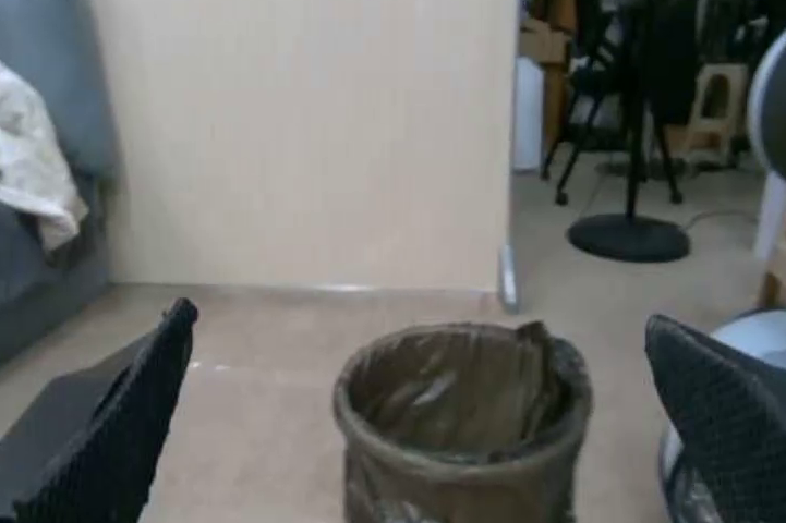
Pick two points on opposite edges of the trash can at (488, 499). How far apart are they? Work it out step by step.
Real size ≈ 20.8 cm
Edges: (345, 501), (573, 498)
Size in pixels = √((573 - 345)² + (501 - 498)²) = 228 px
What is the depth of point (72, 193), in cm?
129.0
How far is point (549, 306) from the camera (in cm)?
142.1
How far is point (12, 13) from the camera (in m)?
1.270
